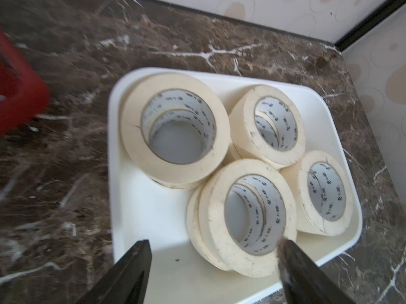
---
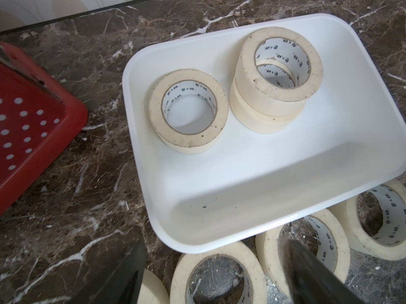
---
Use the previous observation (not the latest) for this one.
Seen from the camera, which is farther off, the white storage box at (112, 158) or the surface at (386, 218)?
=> surface at (386, 218)
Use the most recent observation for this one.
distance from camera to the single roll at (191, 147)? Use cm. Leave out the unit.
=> 23.6
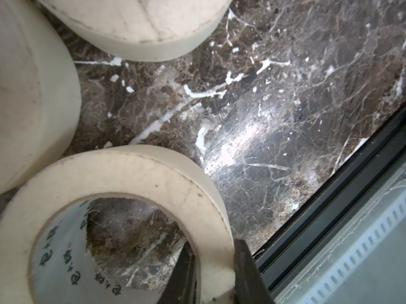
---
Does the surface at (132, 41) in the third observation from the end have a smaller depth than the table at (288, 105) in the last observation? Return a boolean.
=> False
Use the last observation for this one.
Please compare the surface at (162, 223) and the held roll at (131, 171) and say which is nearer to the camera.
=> held roll at (131, 171)
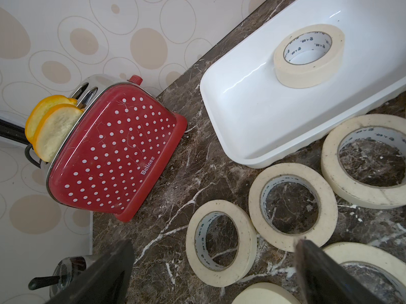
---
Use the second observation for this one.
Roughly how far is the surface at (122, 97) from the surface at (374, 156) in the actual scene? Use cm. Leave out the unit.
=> 40.7
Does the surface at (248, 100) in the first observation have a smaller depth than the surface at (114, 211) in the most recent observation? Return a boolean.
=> True
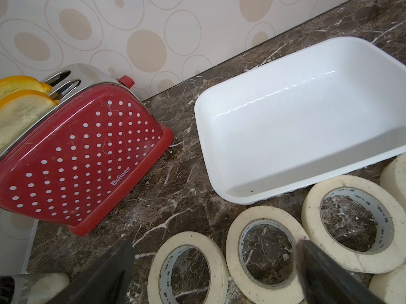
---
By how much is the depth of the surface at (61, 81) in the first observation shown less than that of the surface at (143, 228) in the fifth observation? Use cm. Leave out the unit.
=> 11.0
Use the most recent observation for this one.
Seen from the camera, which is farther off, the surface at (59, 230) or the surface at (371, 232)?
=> surface at (59, 230)
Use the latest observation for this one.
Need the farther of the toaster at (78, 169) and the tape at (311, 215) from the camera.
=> toaster
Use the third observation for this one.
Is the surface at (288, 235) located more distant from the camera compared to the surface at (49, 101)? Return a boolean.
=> True
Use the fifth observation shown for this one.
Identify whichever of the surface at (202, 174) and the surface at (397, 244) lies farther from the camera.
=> surface at (202, 174)
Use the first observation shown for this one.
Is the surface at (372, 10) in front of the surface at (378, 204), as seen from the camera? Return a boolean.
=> False
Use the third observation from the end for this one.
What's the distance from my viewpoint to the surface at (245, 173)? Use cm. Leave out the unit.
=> 15.0
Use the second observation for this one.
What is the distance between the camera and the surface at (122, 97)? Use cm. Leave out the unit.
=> 29.5
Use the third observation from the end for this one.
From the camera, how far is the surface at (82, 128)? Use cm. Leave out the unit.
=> 11.7
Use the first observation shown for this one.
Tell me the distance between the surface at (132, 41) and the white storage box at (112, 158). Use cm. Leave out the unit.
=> 21.1
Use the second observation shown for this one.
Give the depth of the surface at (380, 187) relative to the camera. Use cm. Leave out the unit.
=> 24.0
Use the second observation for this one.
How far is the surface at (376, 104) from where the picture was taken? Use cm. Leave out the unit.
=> 23.7
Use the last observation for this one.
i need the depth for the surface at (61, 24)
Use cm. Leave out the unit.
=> 40.9
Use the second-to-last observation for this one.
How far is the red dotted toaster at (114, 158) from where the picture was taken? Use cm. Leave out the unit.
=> 33.8
